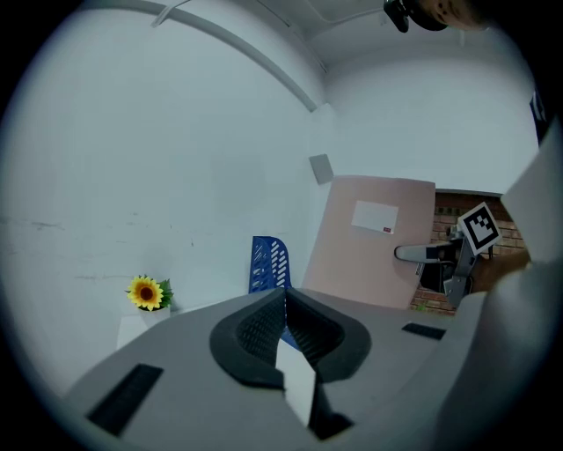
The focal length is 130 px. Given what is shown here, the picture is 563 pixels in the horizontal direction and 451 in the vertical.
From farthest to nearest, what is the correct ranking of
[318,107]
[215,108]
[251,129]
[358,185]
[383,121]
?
[318,107] → [383,121] → [251,129] → [215,108] → [358,185]

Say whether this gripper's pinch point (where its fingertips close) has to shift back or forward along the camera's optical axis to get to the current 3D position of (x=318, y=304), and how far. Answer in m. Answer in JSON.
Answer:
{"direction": "back", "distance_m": 0.034}

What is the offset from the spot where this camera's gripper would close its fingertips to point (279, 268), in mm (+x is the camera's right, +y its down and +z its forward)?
(-18, 105, 354)

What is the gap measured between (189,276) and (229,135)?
0.583 metres

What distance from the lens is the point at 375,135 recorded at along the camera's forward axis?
74.1 cm

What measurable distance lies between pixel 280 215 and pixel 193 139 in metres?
0.531

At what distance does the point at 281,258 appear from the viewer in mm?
465

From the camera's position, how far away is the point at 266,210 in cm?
65.0

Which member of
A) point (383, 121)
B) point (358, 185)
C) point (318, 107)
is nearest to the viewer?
point (358, 185)

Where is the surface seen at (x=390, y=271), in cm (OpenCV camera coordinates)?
(19.8, 8.7, 19.7)

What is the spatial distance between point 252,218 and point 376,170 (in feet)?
2.810

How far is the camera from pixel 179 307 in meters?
0.363

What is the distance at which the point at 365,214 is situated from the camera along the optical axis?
24.5cm

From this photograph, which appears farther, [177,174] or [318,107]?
[318,107]

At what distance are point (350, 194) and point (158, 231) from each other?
1.824 feet

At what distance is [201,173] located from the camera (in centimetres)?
42.5

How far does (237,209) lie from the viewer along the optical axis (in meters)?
0.542

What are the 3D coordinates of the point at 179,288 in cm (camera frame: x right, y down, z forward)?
(-36.4, 22.7, 37.3)

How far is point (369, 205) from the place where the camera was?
242 millimetres

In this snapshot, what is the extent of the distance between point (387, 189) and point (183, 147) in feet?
2.008

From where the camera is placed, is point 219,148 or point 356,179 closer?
point 356,179

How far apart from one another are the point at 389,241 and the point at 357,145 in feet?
3.066

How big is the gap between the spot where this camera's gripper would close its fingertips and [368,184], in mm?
264

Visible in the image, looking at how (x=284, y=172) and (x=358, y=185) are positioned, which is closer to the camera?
(x=358, y=185)

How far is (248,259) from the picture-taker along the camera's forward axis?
584 mm

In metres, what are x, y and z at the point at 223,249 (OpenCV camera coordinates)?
(-0.233, 0.102, 0.501)

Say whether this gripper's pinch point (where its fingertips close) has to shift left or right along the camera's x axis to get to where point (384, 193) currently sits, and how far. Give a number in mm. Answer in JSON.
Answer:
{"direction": "right", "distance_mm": 200}
